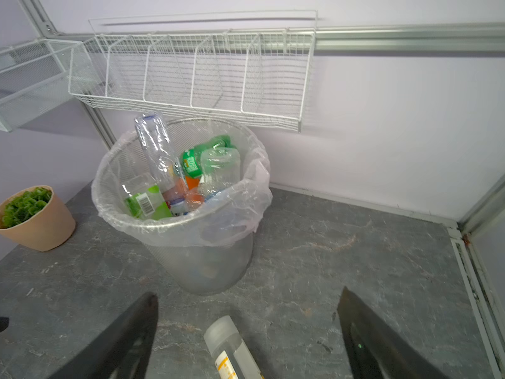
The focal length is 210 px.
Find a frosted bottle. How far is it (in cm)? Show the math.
Position in the image: (229, 347)
Edge pixels: (214, 363), (246, 345)
Apparent span = sqrt((246 - 214)^2 + (363 - 345)^2) = 37 px
Real span: about 5.8 cm
Distance from the camera = focal length * real span / apparent span = 210 * 5.8 / 37 = 32.9 cm
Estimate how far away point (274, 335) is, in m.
0.415
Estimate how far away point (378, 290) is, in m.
0.457
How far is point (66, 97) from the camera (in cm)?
55.9
